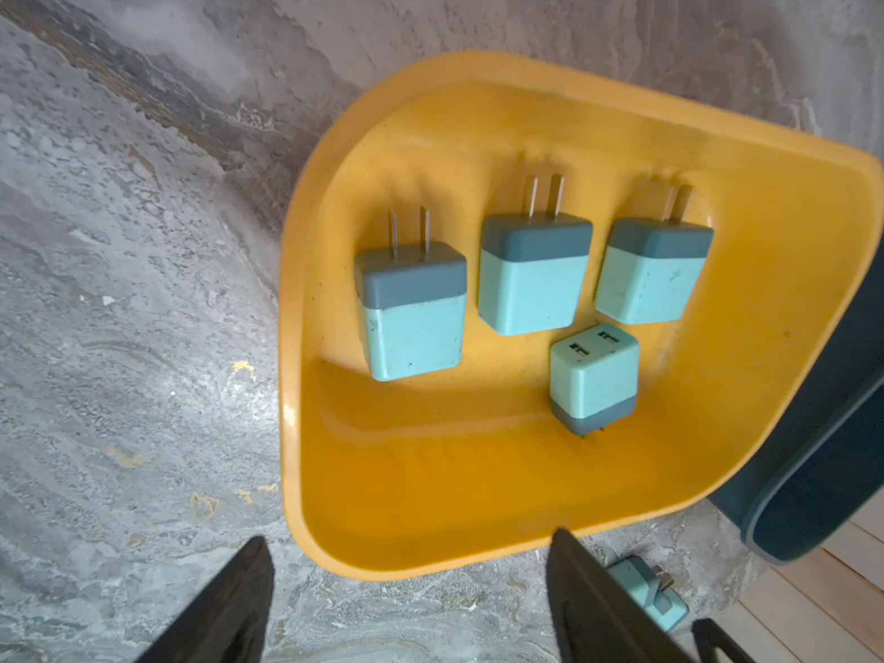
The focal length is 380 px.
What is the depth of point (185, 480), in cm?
17.6
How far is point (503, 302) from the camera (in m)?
0.161
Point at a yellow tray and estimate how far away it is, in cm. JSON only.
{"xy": [436, 469], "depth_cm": 19.0}
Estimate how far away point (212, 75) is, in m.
0.120
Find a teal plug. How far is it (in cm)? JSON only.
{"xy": [409, 279], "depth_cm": 13.9}
